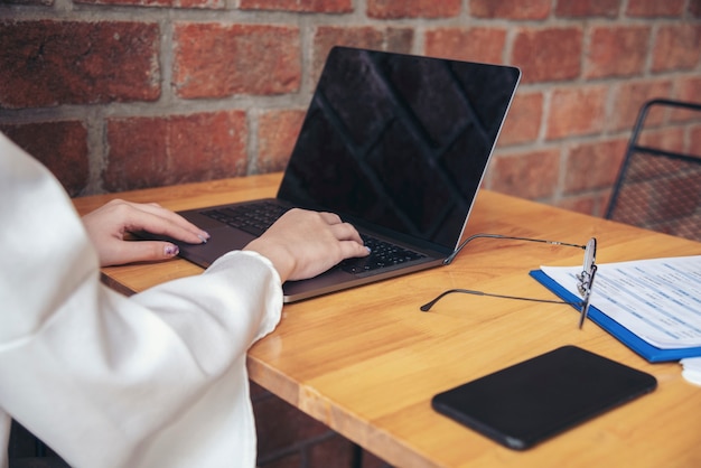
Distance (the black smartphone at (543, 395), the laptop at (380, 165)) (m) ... 0.391
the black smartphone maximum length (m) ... 0.148
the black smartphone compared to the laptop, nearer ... black smartphone
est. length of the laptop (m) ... 0.350
